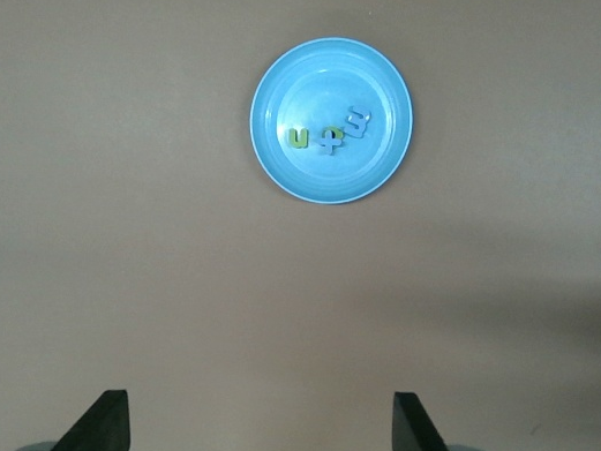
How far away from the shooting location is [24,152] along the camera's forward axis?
2.009 feet

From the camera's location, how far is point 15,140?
0.611 m

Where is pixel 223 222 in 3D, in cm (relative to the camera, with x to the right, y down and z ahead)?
(-10.5, -0.4, 60.7)

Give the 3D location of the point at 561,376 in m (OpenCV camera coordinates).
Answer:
(0.355, 0.206, 0.604)

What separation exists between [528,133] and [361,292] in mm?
292

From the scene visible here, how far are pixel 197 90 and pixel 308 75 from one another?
14.6 cm

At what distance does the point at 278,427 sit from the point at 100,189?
42.3 centimetres

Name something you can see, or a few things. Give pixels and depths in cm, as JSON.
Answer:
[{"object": "blue plate", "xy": [331, 121], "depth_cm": 57.7}]

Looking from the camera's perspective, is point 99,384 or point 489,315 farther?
point 99,384

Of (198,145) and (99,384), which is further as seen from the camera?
(99,384)

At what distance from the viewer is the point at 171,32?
58.2 cm

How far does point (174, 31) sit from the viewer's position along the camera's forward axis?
0.582 m

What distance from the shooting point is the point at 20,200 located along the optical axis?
62.0cm

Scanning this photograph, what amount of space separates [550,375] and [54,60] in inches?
31.21

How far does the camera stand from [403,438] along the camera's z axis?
0.440ft

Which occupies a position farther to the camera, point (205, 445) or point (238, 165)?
point (205, 445)

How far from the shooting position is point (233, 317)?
2.041 feet

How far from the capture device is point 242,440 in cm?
64.4
